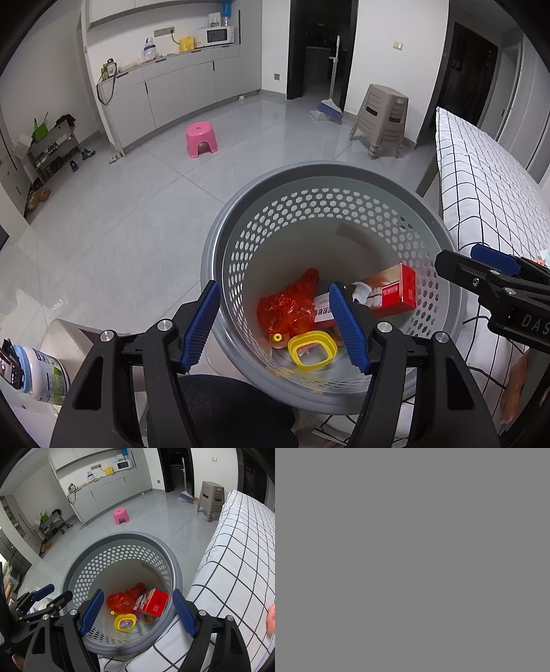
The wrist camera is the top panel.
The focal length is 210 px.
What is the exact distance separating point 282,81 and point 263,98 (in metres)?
0.356

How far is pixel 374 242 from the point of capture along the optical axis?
0.982 feet

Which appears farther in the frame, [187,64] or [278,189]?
[187,64]

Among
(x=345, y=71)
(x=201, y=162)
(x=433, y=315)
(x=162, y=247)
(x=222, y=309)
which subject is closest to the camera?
(x=222, y=309)

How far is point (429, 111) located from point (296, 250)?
226.1cm

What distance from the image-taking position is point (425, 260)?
21.6cm

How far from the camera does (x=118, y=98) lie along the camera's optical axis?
1.214 metres

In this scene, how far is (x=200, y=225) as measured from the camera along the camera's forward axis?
1123 millimetres

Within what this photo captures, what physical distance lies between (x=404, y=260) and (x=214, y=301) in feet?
0.861

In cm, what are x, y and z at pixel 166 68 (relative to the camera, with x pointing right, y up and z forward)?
(-106.6, 158.9, 139.4)

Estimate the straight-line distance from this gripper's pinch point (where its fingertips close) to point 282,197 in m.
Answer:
0.150

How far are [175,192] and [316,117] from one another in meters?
1.632

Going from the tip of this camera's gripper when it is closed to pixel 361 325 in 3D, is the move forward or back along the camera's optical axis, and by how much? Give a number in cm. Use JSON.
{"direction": "back", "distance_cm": 5.5}

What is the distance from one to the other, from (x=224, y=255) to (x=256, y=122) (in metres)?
2.063

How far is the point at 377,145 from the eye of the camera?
4.897 feet

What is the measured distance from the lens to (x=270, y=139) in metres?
1.707

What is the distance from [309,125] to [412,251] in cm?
200.9

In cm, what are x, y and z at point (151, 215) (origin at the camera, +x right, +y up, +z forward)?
(-78.1, 9.8, 115.9)

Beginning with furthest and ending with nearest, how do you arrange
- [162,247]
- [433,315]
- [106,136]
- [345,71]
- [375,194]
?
[106,136], [345,71], [162,247], [375,194], [433,315]

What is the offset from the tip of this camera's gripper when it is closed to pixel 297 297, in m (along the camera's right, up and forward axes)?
(0.038, -0.076, 0.210)

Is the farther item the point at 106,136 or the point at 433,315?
the point at 106,136

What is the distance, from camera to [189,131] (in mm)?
1450

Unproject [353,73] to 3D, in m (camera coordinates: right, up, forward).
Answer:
(0.838, 1.681, 1.677)

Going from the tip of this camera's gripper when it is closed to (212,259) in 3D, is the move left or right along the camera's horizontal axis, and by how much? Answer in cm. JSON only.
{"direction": "left", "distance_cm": 5.2}

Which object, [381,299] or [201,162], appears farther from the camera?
[201,162]

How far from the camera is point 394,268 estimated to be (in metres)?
0.235

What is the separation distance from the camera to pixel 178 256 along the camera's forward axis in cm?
99.6
